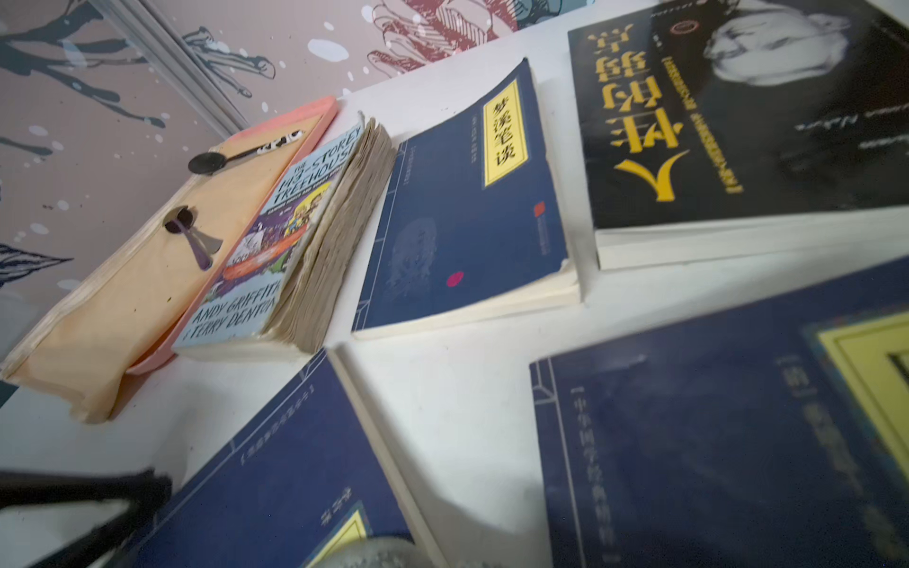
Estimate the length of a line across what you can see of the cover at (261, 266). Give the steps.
Actual size ≈ 18.5 cm
Endpoints: (214, 342), (348, 130)
Apparent size = √((348 − 214)² + (342 − 130)²) = 251 px
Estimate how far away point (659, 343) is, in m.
0.109
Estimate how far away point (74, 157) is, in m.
0.461
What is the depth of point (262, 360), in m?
0.208
